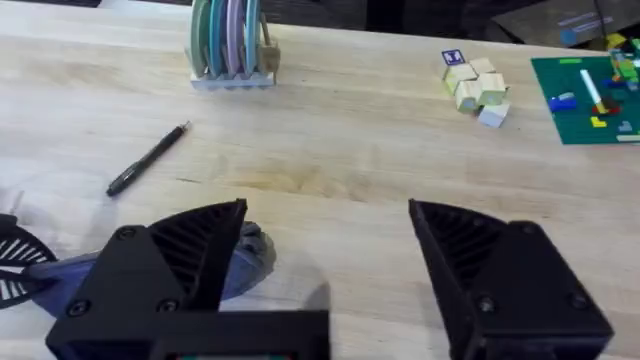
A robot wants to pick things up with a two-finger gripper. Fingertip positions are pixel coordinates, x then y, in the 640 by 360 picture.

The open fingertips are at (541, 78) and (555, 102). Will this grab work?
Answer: No

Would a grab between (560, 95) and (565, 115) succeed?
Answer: Yes

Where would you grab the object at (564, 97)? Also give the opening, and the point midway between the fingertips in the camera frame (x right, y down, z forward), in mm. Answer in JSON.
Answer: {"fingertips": [[545, 103], [580, 107]], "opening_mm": 49, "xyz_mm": [343, -100, 525]}

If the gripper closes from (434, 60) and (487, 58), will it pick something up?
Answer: No

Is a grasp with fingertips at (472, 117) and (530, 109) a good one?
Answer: No

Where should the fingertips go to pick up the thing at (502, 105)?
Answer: [[446, 90], [506, 84]]

